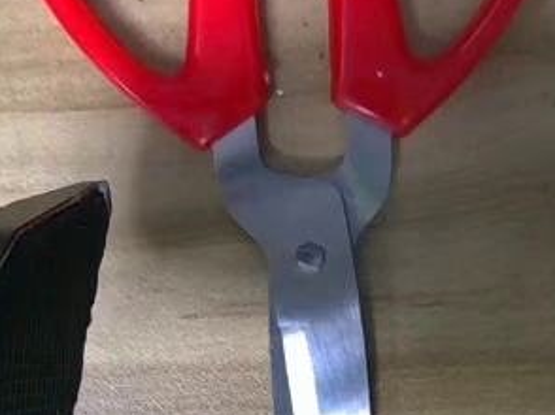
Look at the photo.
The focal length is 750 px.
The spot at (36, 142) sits 5 in from the camera.
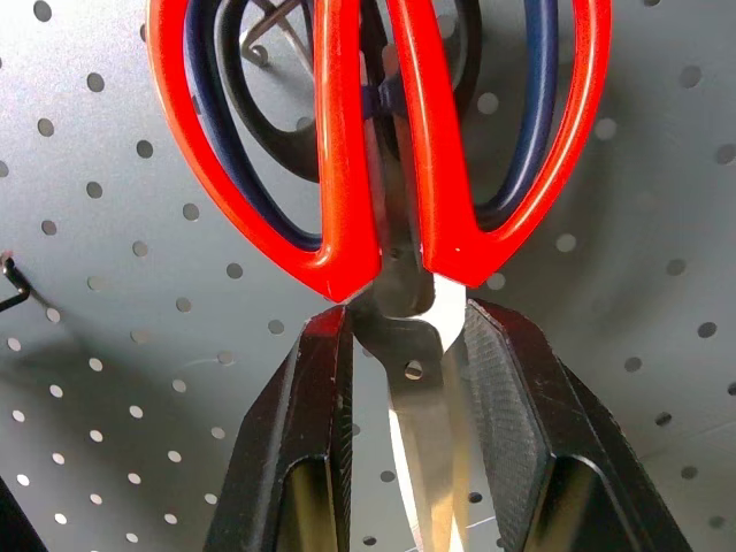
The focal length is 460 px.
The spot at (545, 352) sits 3 in from the camera.
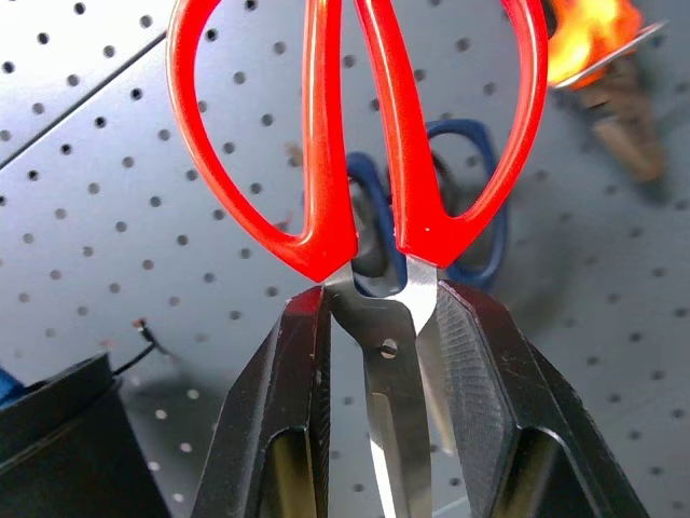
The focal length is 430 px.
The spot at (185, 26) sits 4 in from the camera.
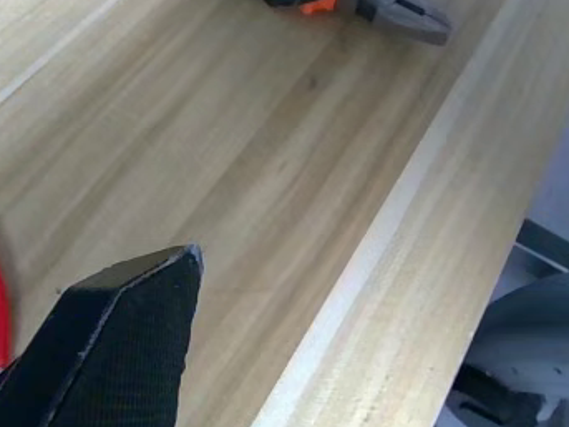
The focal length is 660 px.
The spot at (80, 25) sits 11 in from the camera.
